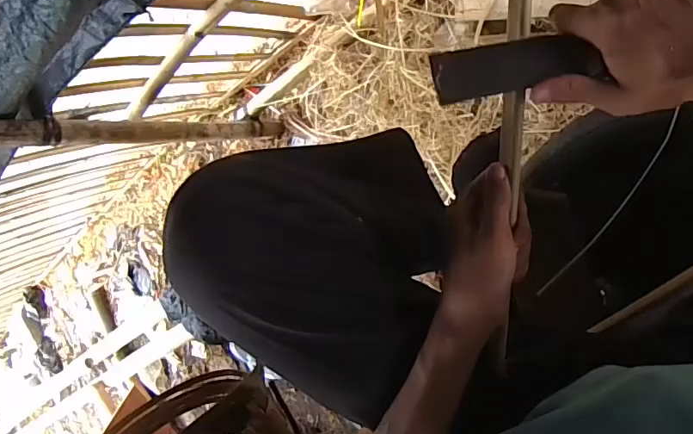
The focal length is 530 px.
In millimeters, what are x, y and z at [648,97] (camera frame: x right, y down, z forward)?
(181, -71, 275)

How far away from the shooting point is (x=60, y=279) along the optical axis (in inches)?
97.22

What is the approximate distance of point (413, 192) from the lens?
0.535 metres

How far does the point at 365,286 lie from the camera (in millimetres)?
399

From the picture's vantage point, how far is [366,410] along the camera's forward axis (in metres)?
0.400

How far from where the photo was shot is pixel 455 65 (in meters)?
0.312

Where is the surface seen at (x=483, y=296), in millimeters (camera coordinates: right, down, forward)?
(92, 55, 351)

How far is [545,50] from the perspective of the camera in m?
0.311

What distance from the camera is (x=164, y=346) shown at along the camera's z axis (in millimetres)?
1898

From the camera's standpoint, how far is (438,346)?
1.174 ft

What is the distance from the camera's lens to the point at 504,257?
347 mm

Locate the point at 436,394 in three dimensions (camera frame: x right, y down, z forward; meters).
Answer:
(0.061, 0.130, 0.369)
